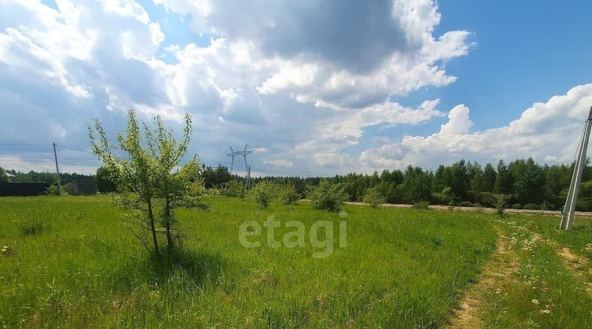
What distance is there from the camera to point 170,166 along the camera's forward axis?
229 inches

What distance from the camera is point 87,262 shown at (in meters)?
5.20

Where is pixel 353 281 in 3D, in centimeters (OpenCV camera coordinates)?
(137, 281, 529)

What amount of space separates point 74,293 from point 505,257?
42.9 feet

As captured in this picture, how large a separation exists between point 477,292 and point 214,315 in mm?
6210

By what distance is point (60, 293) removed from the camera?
4.08 m

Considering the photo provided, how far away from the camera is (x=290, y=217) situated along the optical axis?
1478 centimetres

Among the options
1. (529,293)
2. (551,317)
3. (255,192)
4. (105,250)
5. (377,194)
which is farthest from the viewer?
(377,194)

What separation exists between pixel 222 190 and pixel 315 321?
125 ft

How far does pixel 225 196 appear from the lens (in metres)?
42.3

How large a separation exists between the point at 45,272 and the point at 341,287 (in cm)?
639

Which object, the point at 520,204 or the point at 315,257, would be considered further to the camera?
the point at 520,204

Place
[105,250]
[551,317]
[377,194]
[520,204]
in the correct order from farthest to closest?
[520,204]
[377,194]
[105,250]
[551,317]

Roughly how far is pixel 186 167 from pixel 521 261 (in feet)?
39.2

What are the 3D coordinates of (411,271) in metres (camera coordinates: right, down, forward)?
(3.17, 2.99, 6.14)

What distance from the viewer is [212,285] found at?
15.3ft

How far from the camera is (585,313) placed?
448 cm

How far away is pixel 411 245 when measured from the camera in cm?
903

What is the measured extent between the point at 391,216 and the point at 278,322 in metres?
16.9

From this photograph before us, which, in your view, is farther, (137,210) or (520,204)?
(520,204)

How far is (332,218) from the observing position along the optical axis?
1520 cm

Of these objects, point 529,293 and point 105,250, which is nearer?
point 529,293

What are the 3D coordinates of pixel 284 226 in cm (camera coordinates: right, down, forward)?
(-64, 338, 1198)
